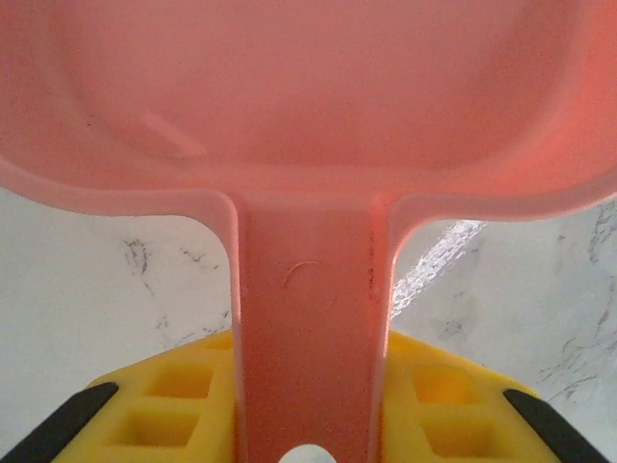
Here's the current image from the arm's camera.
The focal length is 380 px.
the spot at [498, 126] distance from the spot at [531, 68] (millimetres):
18
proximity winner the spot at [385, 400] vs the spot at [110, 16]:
spot at [385, 400]
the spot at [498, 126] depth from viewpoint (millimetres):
111
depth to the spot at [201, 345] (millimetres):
77
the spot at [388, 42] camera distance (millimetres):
109
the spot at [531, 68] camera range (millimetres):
108
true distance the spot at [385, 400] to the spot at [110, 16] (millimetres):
122
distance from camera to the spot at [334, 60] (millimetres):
110
